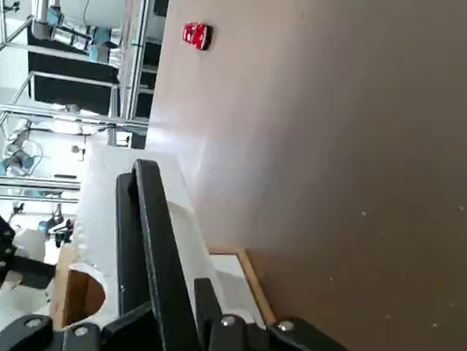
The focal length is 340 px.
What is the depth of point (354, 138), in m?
0.256
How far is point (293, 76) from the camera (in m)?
0.347
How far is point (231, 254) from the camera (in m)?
0.410
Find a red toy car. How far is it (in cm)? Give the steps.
Location: (197, 33)
Edge pixels: (195, 45), (199, 23)
Span in pixels = √((199 - 195)² + (45 - 23)²) = 22 px
Real span ≈ 4.1 cm
Distance from the camera = focal length × real span / span in pixels = 340 × 4.1 / 22 = 63.4 cm
